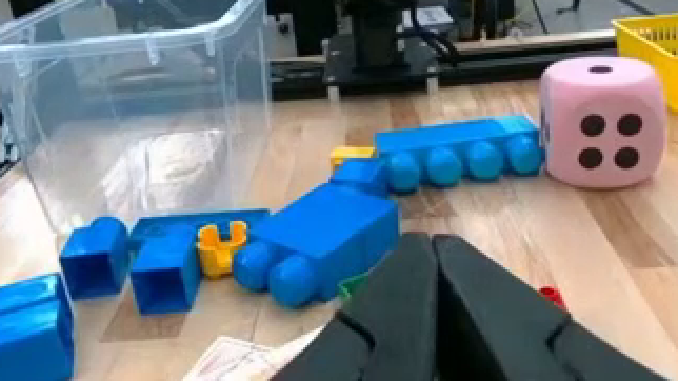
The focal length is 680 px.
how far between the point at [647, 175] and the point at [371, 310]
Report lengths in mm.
461 millimeters

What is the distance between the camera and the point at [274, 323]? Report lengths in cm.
39.6 centimeters

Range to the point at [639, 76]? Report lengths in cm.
46.6 centimeters

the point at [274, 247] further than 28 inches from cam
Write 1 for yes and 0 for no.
0

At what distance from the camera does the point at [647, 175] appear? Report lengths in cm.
48.3 centimeters

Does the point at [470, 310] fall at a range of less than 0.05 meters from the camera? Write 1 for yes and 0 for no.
0

